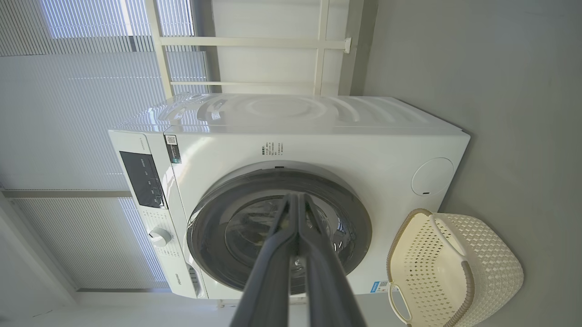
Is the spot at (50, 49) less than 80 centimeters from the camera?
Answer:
No.
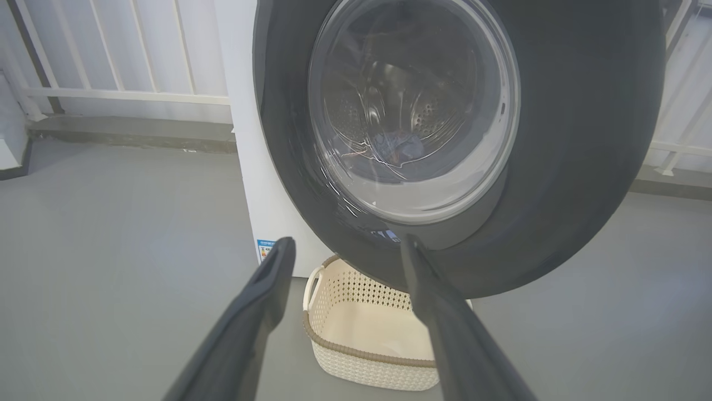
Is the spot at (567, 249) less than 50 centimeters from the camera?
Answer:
Yes.
